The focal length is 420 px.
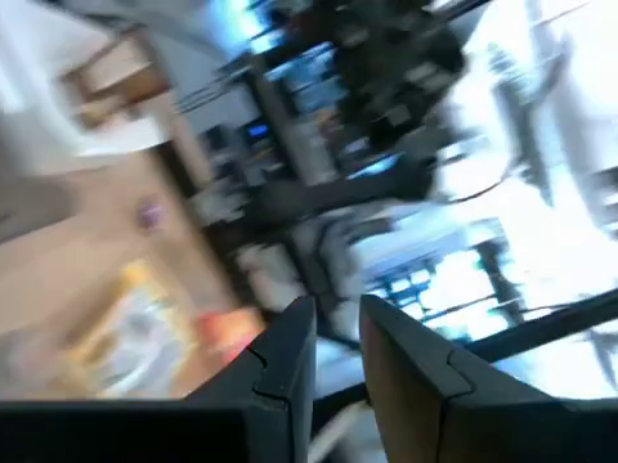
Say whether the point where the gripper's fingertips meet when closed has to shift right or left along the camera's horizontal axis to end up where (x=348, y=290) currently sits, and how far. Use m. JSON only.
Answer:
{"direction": "right", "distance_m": 0.095}

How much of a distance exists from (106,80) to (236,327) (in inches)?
13.58

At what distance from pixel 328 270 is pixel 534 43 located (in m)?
3.12

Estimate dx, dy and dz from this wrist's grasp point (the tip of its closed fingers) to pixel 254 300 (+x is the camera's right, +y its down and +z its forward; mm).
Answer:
(-98, 94, 579)

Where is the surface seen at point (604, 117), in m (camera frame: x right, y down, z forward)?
(2.213, -0.855, 3.179)

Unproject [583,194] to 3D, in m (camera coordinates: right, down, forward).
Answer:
(2.143, -0.286, 3.304)

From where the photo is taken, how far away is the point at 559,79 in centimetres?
320.0

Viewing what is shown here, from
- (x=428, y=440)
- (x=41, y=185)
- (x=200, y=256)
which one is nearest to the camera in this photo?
(x=428, y=440)

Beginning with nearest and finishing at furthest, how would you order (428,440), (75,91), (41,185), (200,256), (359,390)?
(428,440)
(41,185)
(75,91)
(200,256)
(359,390)

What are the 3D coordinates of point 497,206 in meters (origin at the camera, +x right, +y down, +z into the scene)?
(1.539, -0.205, 3.455)

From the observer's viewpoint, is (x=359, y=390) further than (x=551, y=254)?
No

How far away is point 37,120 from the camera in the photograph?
1.021ft

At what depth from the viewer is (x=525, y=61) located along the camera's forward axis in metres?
3.22

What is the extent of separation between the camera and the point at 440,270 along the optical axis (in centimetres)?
363.3

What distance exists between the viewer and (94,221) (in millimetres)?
436

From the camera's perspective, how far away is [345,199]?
68.7cm

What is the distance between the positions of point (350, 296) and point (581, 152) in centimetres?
304.8

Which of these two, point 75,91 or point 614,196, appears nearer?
point 75,91

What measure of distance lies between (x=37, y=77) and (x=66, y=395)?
0.25 m

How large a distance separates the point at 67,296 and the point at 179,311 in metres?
0.17

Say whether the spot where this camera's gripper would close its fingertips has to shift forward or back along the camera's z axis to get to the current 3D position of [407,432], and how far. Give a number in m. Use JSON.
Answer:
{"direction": "back", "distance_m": 0.036}

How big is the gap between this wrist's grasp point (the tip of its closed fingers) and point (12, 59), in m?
0.33

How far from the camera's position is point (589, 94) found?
317.6 centimetres

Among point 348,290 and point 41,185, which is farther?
point 348,290

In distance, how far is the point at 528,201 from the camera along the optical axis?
3404mm

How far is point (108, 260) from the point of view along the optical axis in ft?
1.41

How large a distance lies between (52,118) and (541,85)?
3666 mm
